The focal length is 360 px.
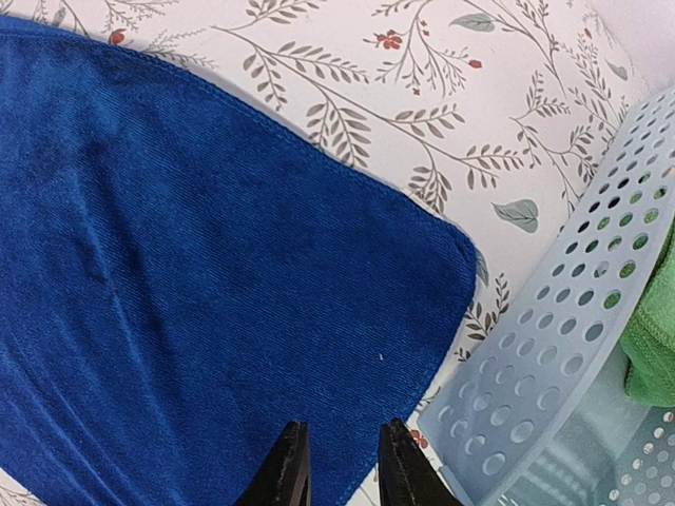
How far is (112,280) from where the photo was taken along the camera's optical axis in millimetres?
147

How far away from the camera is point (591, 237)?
0.147 metres

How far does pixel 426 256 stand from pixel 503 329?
0.054 m

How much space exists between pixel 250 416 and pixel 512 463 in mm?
119

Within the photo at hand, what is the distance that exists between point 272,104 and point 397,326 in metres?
0.121

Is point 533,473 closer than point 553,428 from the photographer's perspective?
No

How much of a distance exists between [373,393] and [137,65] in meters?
0.205

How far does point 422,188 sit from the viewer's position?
170mm

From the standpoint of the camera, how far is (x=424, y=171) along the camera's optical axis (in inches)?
6.70

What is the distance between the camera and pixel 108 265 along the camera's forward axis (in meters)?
0.147

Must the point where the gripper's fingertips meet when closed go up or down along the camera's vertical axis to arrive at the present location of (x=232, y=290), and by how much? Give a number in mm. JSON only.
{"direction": "up", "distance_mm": 35}

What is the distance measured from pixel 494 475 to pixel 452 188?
0.430 ft

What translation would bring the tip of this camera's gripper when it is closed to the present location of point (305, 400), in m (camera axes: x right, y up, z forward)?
(-0.018, -0.019, 0.068)

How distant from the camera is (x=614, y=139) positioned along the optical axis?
18.6cm

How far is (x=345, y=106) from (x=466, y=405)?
0.149 metres

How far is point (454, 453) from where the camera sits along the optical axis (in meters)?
0.123

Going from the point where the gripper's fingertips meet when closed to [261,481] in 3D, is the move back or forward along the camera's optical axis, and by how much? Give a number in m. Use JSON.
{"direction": "back", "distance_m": 0.030}

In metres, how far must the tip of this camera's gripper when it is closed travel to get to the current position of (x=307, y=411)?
0.075

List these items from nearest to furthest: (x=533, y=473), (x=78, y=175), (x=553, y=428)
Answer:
(x=553, y=428)
(x=78, y=175)
(x=533, y=473)

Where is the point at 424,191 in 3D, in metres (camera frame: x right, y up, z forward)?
(0.042, 0.029, 0.170)

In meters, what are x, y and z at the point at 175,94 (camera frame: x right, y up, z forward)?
(-0.080, 0.076, 0.151)

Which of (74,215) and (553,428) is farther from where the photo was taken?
(74,215)

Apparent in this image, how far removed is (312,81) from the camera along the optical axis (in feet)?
0.532

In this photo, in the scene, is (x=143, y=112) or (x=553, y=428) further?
(x=143, y=112)

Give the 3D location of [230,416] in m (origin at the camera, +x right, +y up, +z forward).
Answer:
(-0.053, -0.080, 0.156)

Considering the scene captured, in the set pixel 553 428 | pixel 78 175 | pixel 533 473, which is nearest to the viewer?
pixel 553 428

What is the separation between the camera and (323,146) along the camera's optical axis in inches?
6.42
